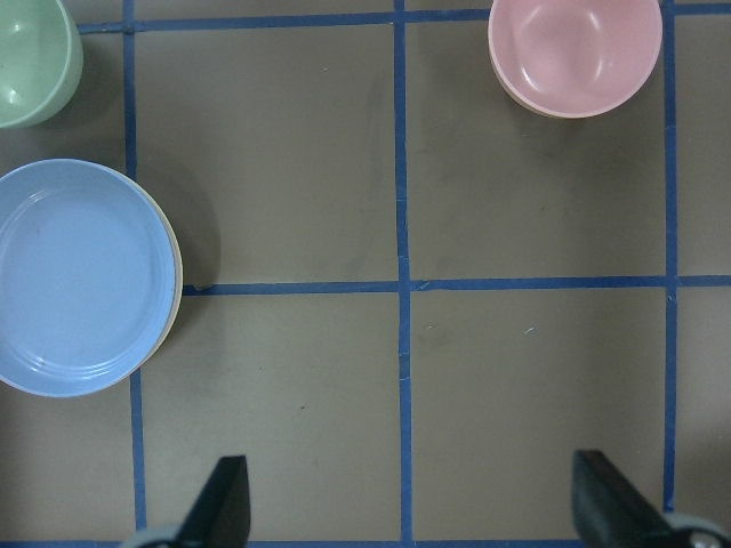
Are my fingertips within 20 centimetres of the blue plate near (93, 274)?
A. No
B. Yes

A. No

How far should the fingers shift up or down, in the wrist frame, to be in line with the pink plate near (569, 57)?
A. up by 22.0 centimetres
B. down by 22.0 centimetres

A. up by 22.0 centimetres

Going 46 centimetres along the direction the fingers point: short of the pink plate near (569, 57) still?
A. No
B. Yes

A. No

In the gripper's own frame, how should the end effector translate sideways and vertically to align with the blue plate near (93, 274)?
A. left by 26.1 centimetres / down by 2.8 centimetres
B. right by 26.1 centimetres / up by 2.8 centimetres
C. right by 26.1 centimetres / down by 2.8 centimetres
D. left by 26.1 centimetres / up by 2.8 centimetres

D. left by 26.1 centimetres / up by 2.8 centimetres

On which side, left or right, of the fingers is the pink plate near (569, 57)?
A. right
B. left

A. right

